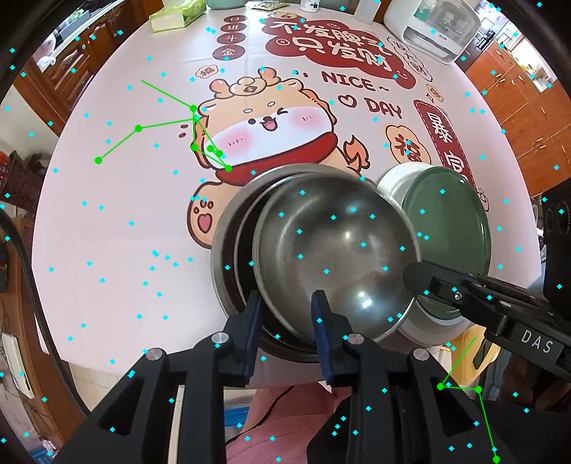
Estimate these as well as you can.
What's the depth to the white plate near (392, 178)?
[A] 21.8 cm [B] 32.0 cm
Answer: [A]
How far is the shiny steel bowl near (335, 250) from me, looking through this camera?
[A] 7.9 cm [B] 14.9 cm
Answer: [B]
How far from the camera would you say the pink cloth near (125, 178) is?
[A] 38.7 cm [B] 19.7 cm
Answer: [B]
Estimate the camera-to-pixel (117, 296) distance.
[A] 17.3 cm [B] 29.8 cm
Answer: [A]
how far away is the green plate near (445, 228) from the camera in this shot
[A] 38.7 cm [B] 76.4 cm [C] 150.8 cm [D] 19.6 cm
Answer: [D]
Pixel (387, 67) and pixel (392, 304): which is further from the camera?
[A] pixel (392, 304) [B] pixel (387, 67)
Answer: [B]
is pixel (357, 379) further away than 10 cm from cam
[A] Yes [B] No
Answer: [B]
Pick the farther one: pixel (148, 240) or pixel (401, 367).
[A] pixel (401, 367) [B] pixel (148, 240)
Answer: [B]
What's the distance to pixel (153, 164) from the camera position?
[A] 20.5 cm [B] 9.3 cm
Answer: [A]
